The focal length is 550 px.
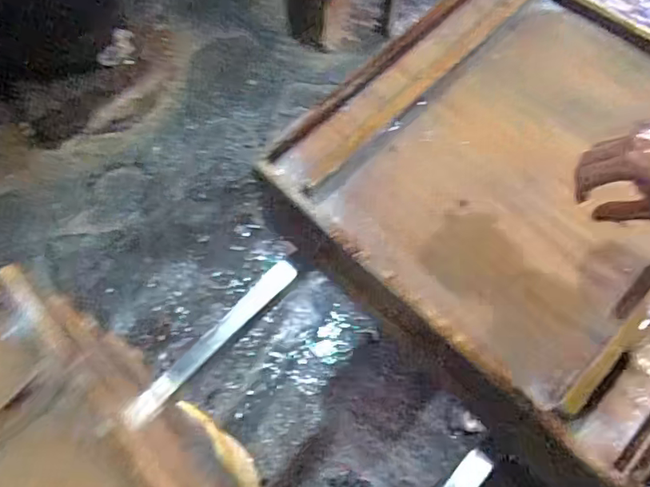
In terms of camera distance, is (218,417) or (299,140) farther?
(218,417)

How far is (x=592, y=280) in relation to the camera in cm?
66.7

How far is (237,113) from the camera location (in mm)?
1632

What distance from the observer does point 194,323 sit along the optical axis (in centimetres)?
142.5

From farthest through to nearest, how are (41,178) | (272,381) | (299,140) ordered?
(41,178) > (272,381) > (299,140)

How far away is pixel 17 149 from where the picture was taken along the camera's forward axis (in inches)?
59.91

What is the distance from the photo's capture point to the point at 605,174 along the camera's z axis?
52.4 centimetres

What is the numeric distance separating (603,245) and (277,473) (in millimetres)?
864

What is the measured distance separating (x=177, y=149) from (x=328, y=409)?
0.85 m

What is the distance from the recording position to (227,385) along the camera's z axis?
52.75 inches

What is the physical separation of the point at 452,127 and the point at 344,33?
1.15m

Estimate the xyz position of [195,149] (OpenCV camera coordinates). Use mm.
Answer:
(-388, -283, 1602)

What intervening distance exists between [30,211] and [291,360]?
826 mm

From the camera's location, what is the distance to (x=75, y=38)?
1.52 metres

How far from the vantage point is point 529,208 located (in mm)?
712

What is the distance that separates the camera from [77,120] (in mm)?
1583

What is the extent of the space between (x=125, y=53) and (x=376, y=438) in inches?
48.76

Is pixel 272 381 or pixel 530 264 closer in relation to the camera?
pixel 530 264

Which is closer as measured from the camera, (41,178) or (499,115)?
(499,115)

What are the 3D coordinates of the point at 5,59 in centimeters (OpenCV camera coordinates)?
(-93.3, -53.6, 150.9)

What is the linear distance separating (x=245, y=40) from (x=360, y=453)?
1.26 metres

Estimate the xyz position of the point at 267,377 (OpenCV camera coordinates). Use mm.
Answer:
(-142, 318, 1355)

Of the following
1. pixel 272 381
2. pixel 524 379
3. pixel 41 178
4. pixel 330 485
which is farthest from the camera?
pixel 41 178
